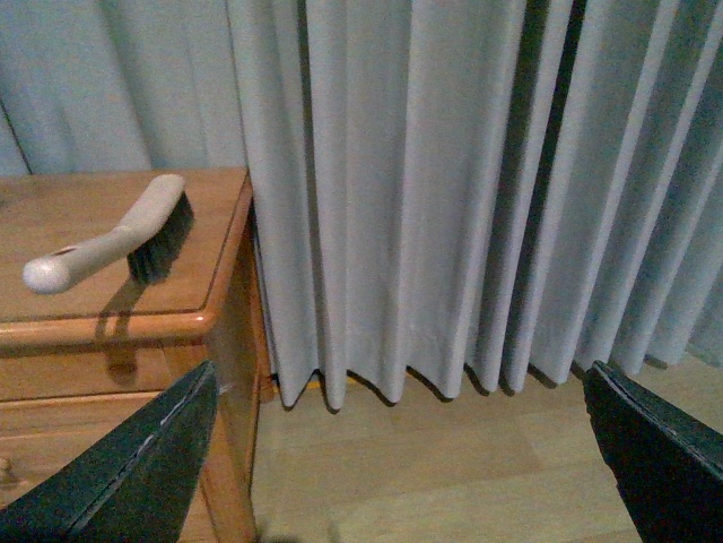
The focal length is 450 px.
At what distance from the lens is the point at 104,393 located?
42.4 centimetres

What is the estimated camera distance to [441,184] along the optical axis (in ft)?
2.487

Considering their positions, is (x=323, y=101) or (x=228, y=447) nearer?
(x=228, y=447)

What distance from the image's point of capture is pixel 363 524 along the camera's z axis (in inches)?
29.09

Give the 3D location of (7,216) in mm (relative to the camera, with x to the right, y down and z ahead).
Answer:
(-444, -76, 558)

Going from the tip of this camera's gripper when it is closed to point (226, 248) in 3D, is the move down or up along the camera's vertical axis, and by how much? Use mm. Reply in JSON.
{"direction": "up", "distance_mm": 54}

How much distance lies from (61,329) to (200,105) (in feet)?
1.393

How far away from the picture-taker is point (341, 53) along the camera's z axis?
2.016 feet

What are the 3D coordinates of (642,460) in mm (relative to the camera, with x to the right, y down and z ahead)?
(52, 34, 82)

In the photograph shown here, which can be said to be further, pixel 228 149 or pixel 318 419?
pixel 318 419

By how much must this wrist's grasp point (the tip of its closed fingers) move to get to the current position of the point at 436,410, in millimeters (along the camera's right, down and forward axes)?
(150, 256, 843)

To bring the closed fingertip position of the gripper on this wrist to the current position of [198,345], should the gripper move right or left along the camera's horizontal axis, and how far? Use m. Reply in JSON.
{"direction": "left", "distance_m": 0.156}

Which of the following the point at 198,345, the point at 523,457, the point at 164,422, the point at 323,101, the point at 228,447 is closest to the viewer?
the point at 164,422

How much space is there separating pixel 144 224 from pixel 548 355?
0.855 m

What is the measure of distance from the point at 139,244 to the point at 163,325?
0.234 ft

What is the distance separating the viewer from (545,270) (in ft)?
2.676

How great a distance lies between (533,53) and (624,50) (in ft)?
0.478

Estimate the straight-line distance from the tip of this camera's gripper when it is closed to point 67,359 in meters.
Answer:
0.406

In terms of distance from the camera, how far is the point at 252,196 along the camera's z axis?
0.703 meters

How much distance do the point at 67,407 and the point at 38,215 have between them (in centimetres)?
27.4

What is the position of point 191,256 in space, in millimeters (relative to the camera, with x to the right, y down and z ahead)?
(-176, -22, 466)

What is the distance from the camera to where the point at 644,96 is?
0.662 meters

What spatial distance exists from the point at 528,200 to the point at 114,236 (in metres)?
0.626

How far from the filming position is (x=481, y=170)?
709 millimetres

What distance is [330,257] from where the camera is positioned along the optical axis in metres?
0.762

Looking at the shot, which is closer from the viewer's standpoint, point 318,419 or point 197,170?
point 197,170

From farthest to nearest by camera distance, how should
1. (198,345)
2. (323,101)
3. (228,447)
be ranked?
(323,101), (228,447), (198,345)
